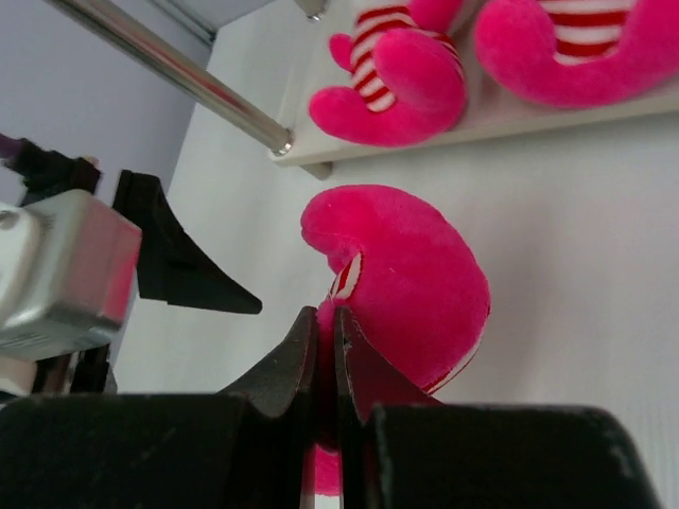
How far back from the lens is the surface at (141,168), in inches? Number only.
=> 28.4
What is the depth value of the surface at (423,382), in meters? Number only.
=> 0.143
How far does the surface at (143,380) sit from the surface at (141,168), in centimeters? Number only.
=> 37.0
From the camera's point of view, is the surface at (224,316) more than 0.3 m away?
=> yep
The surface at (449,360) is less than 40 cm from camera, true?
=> yep
